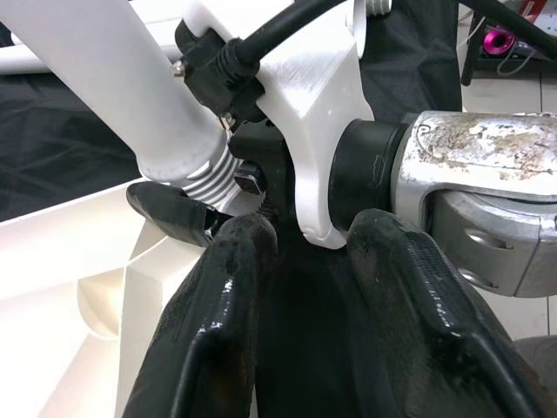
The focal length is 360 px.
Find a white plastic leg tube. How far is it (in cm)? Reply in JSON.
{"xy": [96, 43], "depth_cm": 9.3}
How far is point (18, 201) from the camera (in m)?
0.265
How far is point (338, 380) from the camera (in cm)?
16.0
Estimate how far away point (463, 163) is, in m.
0.097
